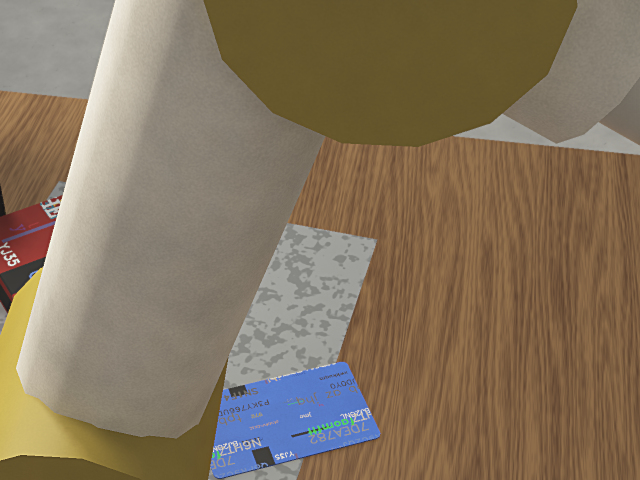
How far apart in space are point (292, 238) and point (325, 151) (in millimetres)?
87

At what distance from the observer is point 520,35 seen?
0.956ft

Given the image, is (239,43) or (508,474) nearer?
(239,43)

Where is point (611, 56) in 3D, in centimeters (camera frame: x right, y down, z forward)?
(7.2, -4.5, 30.8)

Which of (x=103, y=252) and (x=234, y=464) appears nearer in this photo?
(x=103, y=252)

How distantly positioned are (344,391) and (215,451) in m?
0.076

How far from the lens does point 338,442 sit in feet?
2.029

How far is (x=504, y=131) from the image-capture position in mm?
2393

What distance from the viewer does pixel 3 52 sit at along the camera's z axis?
8.408 ft

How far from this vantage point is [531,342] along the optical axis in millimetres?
674

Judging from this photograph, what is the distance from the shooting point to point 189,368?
15.30 inches

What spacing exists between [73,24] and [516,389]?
2.162 m

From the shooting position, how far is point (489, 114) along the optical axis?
12.08 inches

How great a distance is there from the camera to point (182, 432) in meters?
0.420

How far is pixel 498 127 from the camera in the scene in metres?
2.403

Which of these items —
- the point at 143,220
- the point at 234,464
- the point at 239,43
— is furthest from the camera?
the point at 234,464

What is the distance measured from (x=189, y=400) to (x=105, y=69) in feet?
0.396

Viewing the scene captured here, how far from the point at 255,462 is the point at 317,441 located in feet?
0.109

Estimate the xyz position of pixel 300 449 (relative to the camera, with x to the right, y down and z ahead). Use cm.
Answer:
(-1.0, 10.3, 61.5)

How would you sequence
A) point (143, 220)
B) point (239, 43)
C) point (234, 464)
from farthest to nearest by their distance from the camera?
point (234, 464)
point (143, 220)
point (239, 43)

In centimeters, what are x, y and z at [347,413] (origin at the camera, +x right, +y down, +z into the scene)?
(1.4, 8.8, 63.3)

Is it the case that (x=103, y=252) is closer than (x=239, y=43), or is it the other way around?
(x=239, y=43)

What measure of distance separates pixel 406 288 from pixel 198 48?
1.356 ft
